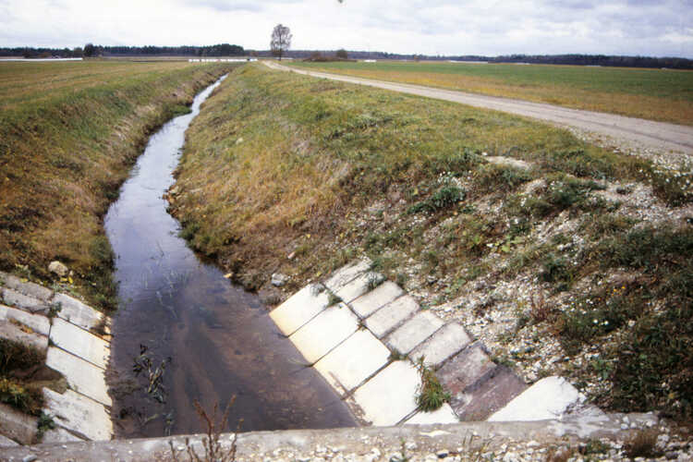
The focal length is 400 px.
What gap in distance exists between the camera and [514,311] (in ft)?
26.4

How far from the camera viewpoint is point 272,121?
24.0m

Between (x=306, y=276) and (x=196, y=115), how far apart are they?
31900 millimetres

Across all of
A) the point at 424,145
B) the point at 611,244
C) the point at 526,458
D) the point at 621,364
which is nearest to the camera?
the point at 526,458

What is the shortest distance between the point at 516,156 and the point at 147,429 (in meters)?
12.1

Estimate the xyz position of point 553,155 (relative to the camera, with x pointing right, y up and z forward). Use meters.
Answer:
(6.25, 2.28, 12.07)

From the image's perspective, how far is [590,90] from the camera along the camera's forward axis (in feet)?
123

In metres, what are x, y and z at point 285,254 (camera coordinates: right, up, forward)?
(-2.03, -0.78, 13.20)

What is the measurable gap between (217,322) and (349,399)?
15.0 feet

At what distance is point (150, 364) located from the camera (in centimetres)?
917

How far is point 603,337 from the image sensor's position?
665cm

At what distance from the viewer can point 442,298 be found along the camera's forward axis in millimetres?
9180

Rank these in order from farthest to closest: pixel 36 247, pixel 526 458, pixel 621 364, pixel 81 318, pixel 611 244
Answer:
pixel 36 247 → pixel 81 318 → pixel 611 244 → pixel 621 364 → pixel 526 458

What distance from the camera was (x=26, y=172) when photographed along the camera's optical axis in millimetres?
15922

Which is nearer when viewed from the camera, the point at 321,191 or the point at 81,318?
the point at 81,318

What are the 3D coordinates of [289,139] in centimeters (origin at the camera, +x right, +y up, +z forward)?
(-283, 453, 1988)

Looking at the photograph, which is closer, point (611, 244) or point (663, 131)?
point (611, 244)

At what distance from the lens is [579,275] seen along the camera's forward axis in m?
7.95

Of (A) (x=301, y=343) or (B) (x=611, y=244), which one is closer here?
(B) (x=611, y=244)

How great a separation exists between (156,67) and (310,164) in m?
71.0

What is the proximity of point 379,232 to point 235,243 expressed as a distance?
5.65 meters

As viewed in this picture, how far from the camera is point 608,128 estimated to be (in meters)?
15.6

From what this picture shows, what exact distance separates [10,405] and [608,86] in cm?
5298
